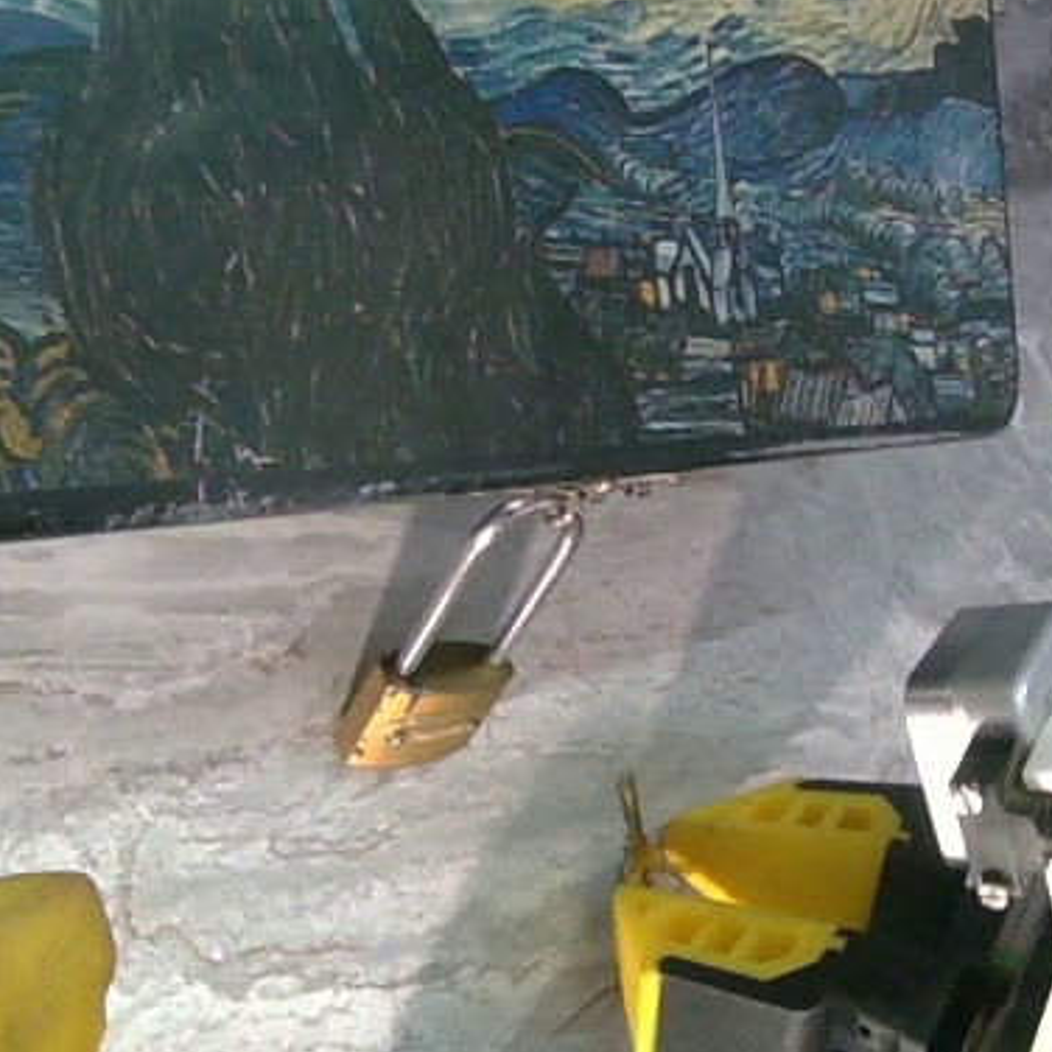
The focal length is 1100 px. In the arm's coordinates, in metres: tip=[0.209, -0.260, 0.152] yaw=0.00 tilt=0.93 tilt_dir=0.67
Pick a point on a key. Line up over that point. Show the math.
Key: pixel (644, 829)
Where the gripper would land: (77, 761)
Offset right in the picture ≈ 0.142 m
Offset up in the picture ≈ -0.032 m
Picture right, in the arm's axes = (cos(yaw), sin(yaw)) = (cos(0.00), sin(0.00)) = (1.000, 0.000)
Picture up, in the arm's axes = (-sin(yaw), cos(yaw)) = (0.000, 1.000)
Move = offset right × picture right + offset up × picture up = 0.142 × (1.000, 0.000) + (-0.032) × (0.000, 1.000) = (0.142, -0.032) m
Target = tip + move = (0.209, -0.260) + (0.142, -0.032) = (0.351, -0.292) m
Distance to move = √(0.142² + (-0.032)²) = 0.146 m
Lined up before moving (within 0.02 m)? 0.146 ≥ 0.02, so no
